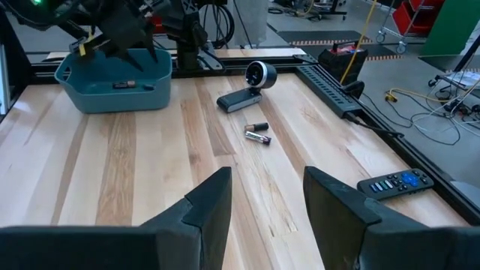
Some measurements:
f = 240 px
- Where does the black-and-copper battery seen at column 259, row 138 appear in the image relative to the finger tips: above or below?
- above
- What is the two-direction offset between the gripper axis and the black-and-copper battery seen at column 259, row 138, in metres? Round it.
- right by 0.02 m and down by 0.11 m
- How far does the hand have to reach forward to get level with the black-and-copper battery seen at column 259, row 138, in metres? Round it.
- 0.34 m
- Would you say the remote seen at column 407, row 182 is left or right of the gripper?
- right
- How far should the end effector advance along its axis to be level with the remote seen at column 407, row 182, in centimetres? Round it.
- 25 cm
